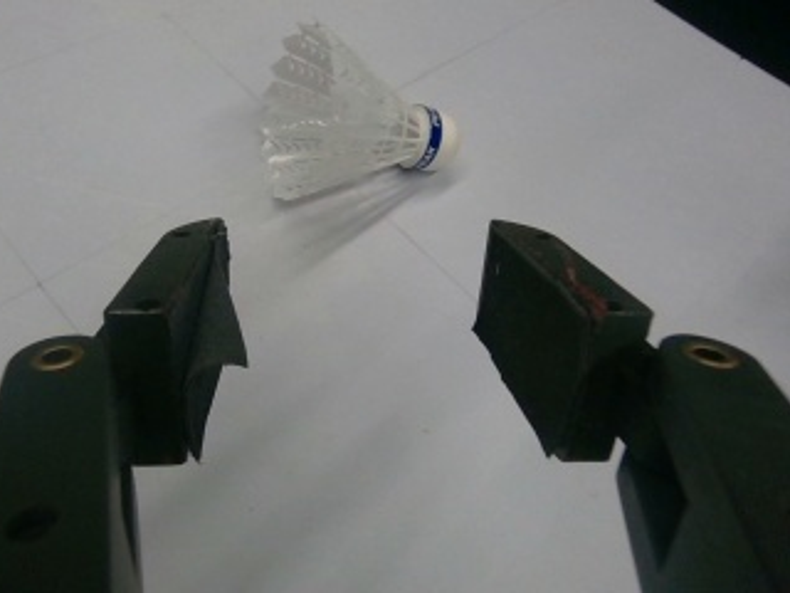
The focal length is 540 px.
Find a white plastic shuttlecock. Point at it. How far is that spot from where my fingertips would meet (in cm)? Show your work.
Where the fingertips would meet: at (352, 273), depth ≈ 10.8 cm
White plastic shuttlecock: at (356, 105), depth ≈ 18.6 cm
Forward = object depth - fingertip depth = 18.6 - 10.8 = 7.8 cm
Right of the fingertips ≈ 0.5 cm
Down from the fingertips ≈ -6.2 cm
Total distance = sqrt(forward^2 + right^2 + down^2) = sqrt(7.8^2 + 0.5^2 + (-6.2)^2) = 10.0 cm
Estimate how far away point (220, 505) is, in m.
0.156
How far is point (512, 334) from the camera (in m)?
0.098
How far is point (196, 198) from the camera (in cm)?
21.0
